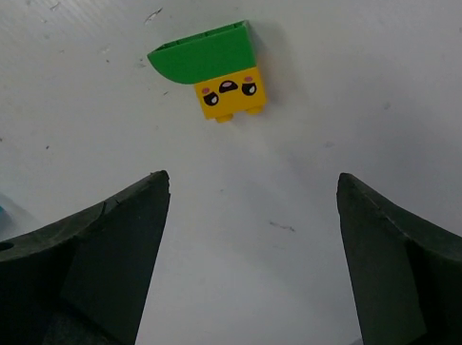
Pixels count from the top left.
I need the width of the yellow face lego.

18 millimetres.

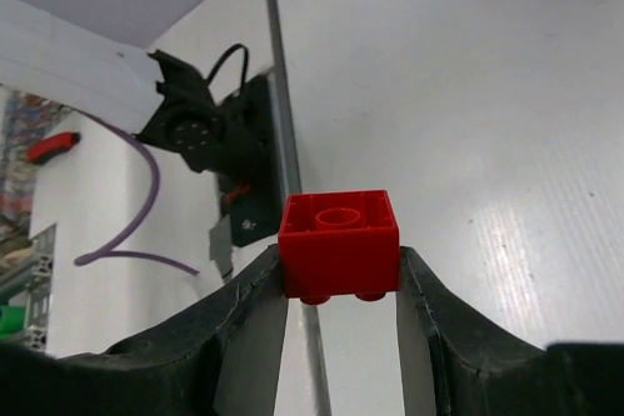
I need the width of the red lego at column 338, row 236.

31 millimetres.

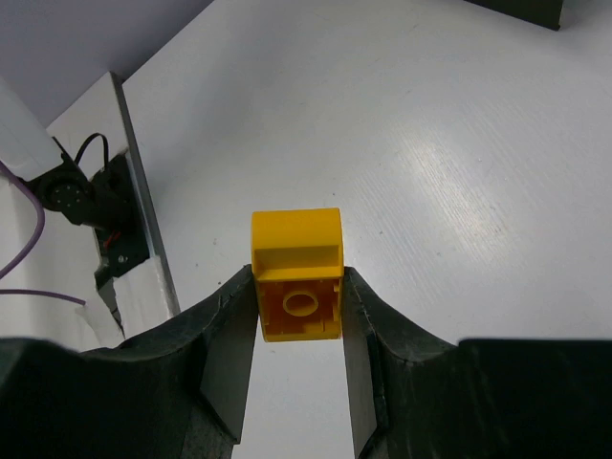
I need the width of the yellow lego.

31 millimetres.

